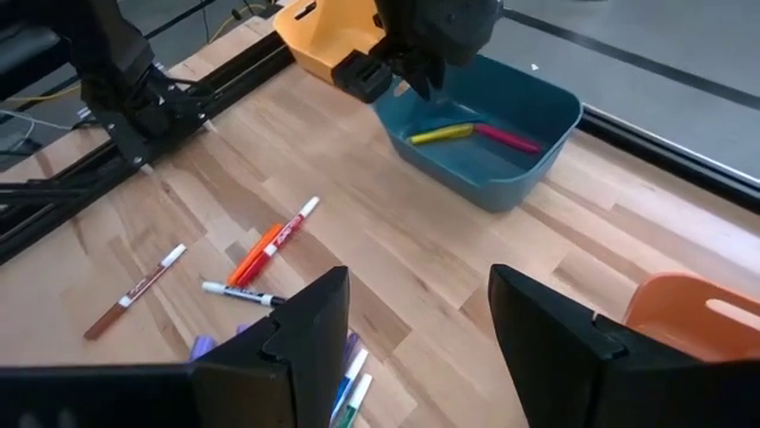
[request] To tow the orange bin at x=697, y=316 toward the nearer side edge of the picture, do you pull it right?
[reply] Yes.
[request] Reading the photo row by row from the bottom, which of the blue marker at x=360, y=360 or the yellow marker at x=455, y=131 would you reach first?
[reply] The blue marker.
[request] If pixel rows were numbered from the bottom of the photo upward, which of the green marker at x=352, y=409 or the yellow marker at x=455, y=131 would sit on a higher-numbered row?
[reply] The yellow marker.
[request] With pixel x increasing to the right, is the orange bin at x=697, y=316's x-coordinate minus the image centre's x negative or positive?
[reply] Positive.
